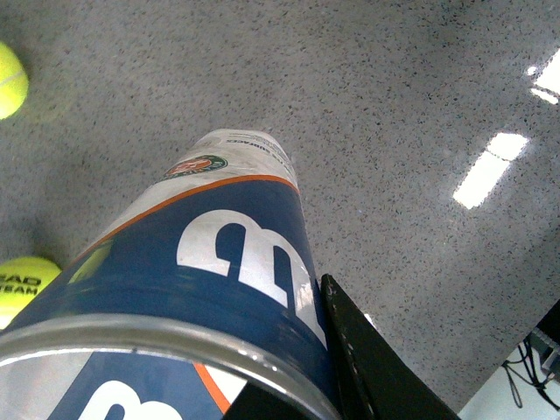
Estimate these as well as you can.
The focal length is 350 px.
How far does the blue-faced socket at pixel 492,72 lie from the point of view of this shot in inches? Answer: I can't tell, because I don't see any blue-faced socket.
